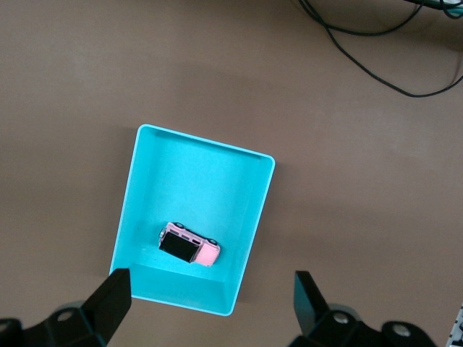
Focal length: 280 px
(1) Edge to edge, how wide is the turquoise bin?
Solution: 0.241 m
